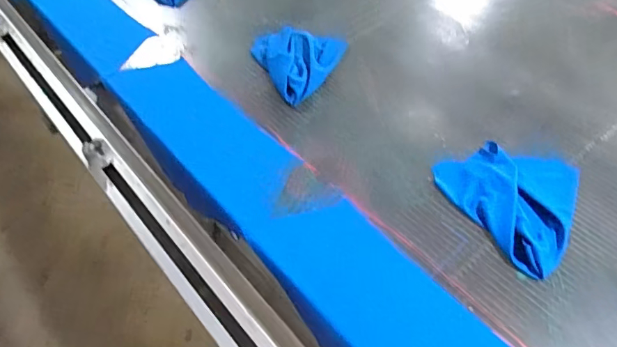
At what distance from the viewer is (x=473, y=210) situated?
0.673m

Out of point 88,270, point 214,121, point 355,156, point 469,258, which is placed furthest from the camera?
point 88,270

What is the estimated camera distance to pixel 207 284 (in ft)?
1.950

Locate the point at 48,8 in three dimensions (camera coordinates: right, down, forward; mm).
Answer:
(-563, -357, 1004)

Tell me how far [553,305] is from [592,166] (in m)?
0.274

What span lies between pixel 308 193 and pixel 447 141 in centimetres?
26.9

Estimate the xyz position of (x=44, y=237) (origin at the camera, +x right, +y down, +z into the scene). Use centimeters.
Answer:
(-84.0, 20.3, 147.8)

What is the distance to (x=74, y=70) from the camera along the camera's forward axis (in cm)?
88.9

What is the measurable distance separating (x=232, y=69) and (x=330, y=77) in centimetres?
19.5

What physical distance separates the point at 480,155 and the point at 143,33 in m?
0.716

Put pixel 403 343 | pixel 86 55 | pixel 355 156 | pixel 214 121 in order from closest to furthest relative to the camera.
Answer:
pixel 403 343, pixel 355 156, pixel 214 121, pixel 86 55

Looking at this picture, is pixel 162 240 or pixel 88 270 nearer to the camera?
pixel 162 240

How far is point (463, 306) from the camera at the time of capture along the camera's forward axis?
59.8cm

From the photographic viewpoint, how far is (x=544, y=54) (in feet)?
3.071

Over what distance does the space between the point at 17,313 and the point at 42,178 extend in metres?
0.436

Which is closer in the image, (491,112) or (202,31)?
(491,112)

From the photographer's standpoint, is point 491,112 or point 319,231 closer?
point 319,231

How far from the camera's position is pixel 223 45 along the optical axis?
0.942 m

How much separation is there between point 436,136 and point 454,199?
0.449ft

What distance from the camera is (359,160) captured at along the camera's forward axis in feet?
2.415

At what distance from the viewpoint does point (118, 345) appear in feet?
4.315

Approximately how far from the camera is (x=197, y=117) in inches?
32.45

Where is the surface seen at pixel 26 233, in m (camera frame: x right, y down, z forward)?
(-0.904, 0.191, 1.484)
